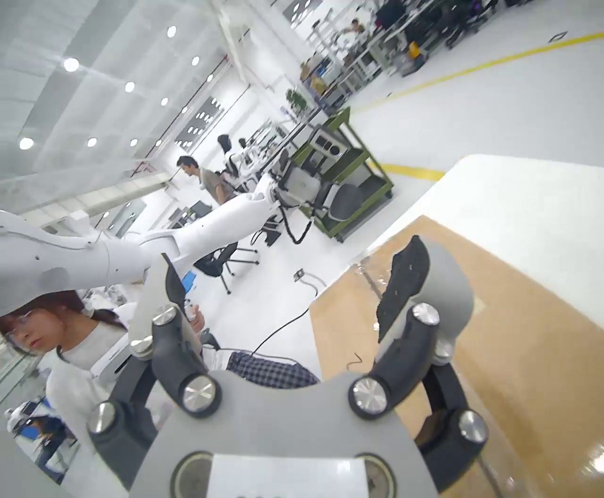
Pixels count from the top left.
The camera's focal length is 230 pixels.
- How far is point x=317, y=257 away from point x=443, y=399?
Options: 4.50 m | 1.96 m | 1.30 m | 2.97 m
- 1.96 m
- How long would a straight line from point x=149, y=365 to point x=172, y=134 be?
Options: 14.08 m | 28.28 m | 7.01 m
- 7.01 m
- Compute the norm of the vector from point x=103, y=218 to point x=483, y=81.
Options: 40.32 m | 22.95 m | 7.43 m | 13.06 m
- 7.43 m
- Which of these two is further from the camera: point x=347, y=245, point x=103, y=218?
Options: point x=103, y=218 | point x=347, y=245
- point x=103, y=218
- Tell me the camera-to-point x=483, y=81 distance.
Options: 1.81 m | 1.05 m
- 1.81 m
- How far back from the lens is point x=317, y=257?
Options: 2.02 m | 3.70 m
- 2.02 m
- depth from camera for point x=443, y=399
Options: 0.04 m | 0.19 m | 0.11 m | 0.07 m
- 0.07 m
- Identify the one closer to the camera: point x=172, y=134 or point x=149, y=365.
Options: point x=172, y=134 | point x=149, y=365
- point x=149, y=365
